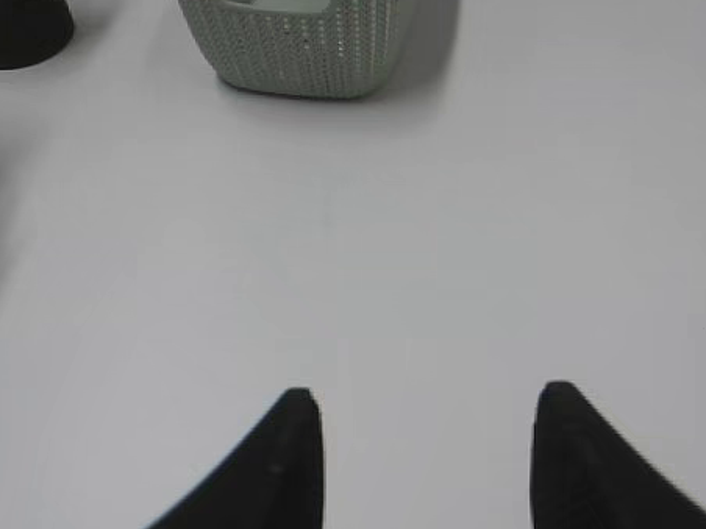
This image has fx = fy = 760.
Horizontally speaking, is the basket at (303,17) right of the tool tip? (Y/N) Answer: N
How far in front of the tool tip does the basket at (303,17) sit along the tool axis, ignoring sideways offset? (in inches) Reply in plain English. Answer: The remaining forward travel before the fingers are even with the basket at (303,17) is 14.8 in.
